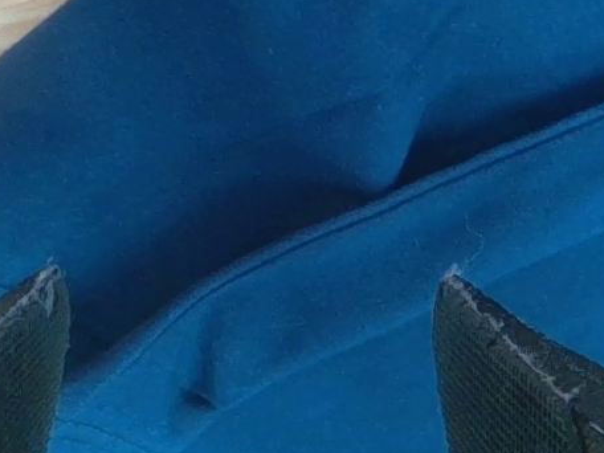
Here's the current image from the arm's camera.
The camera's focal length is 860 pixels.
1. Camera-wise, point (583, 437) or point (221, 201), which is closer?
Point (583, 437) is closest.
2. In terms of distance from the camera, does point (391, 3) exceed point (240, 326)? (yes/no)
No
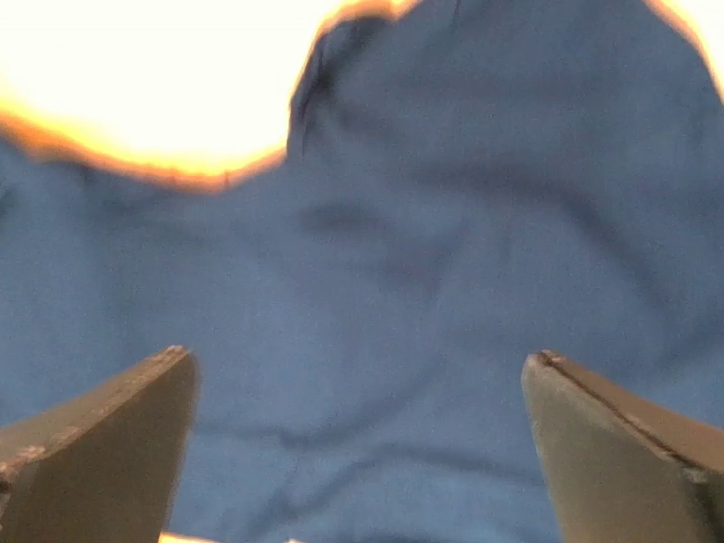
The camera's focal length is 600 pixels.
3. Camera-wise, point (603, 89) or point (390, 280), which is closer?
Point (603, 89) is closest.
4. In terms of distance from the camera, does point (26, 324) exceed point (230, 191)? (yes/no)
Yes
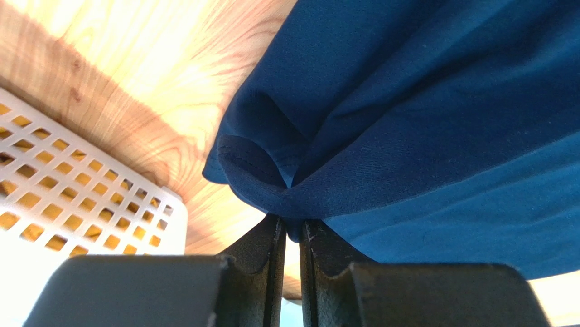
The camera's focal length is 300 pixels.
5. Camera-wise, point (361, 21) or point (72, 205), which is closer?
Point (361, 21) is closest.
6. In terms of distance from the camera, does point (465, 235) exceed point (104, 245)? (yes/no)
Yes
